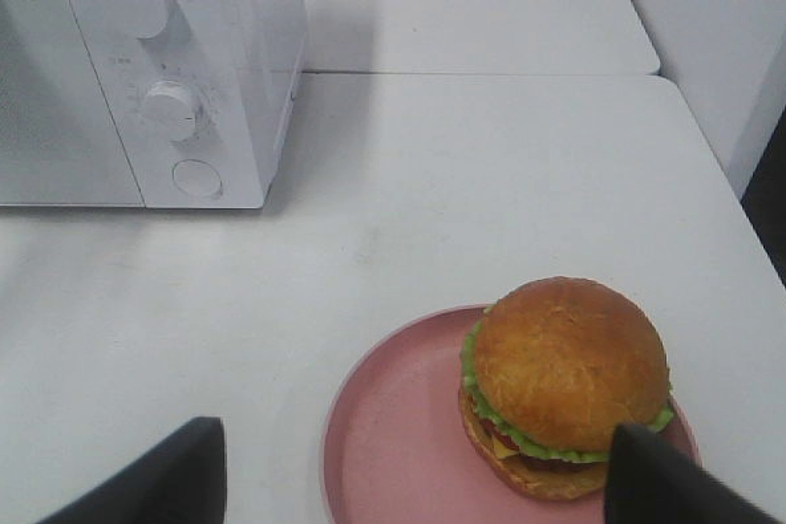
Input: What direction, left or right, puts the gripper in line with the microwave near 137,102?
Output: left
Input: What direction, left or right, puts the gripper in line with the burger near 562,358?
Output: right
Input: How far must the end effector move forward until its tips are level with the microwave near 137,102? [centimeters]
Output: 37.4
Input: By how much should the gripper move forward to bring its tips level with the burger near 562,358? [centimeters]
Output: 18.6
